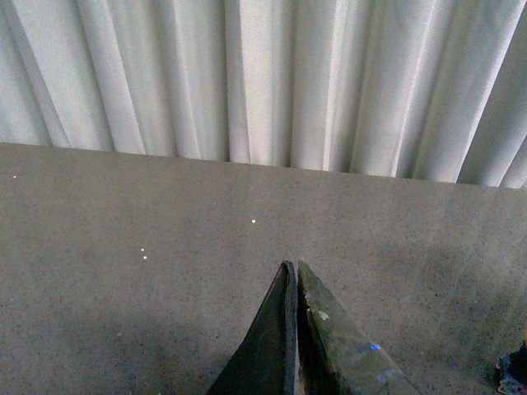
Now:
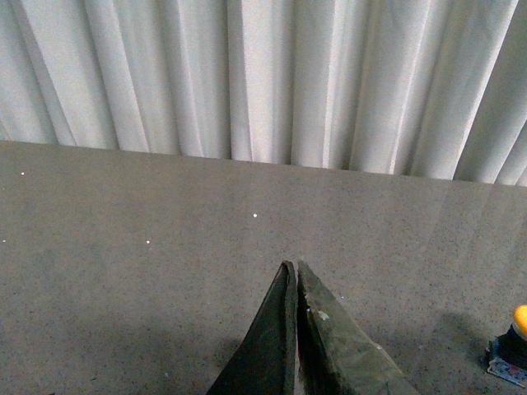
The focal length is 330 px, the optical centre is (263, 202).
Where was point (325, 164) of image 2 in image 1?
[326, 167]
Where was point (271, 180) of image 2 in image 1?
[270, 184]
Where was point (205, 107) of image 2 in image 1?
[202, 108]
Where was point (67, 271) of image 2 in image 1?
[58, 281]
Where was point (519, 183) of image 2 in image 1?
[524, 187]
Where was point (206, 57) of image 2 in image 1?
[203, 57]
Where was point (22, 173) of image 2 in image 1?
[14, 176]
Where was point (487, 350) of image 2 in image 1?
[497, 367]
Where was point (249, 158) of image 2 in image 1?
[248, 160]
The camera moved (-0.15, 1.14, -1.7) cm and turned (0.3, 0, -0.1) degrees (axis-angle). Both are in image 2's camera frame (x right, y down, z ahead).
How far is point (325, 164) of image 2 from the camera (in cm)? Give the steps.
Match in image 1: (326, 167)
Lens distortion: small
Without the rotation = (326, 167) rotated by (-0.3, 0, 0.1) degrees = (326, 169)
Parallax in y = 169 − 164 = 5 px, too small to triangulate
Depth ≈ 71.3 cm
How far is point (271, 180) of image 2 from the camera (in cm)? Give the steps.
Match in image 1: (270, 184)
Lens distortion: small
Without the rotation = (270, 184) rotated by (-0.3, 0, 0.1) degrees = (270, 186)
Parallax in y = 186 − 180 = 6 px, too small to triangulate
Depth ≈ 66.0 cm
